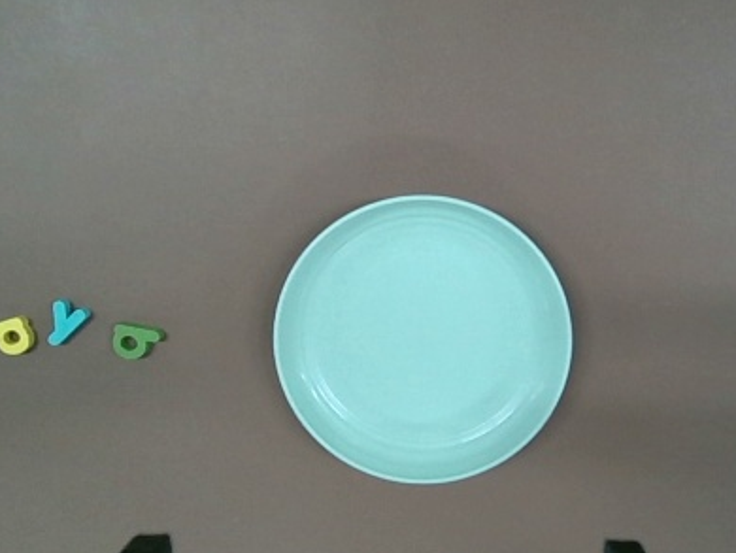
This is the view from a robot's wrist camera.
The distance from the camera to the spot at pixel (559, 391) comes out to 48 cm.
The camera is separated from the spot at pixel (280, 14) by 48 cm.
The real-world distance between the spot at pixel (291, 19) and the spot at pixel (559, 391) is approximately 30 cm.
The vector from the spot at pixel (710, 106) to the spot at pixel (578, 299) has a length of 15 cm.
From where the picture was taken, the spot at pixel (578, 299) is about 49 cm away.
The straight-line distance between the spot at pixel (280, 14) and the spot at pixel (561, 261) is 25 cm.
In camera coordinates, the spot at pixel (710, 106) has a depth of 46 cm.
